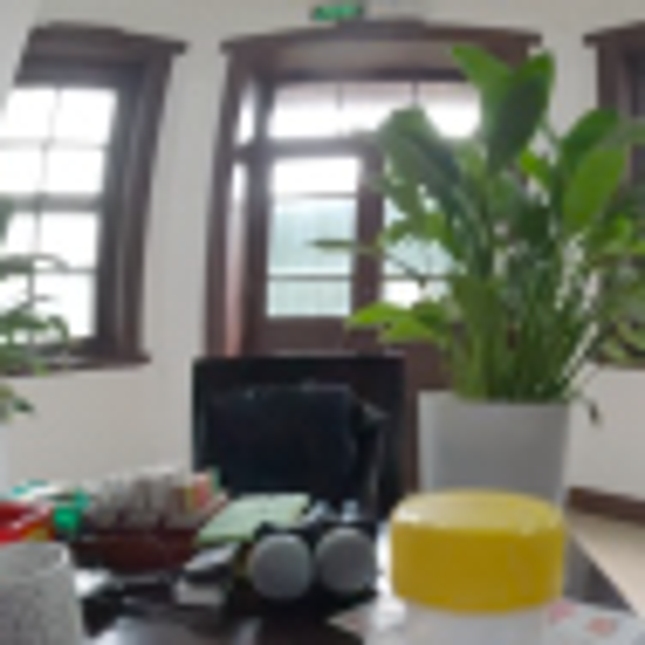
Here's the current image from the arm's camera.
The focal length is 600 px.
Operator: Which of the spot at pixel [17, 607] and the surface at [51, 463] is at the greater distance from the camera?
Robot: The surface at [51, 463] is the farther one.
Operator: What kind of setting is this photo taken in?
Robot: Indoors, a room with dark-framed windows
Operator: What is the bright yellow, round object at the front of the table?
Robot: A yellow lid
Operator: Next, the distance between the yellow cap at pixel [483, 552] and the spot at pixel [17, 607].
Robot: It comes to 0.32 m.
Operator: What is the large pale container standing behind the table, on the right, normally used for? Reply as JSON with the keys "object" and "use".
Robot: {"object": "plant pot", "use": "holding a growing plant"}
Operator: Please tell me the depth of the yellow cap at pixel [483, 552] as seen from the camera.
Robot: I'd say 0.10 m.
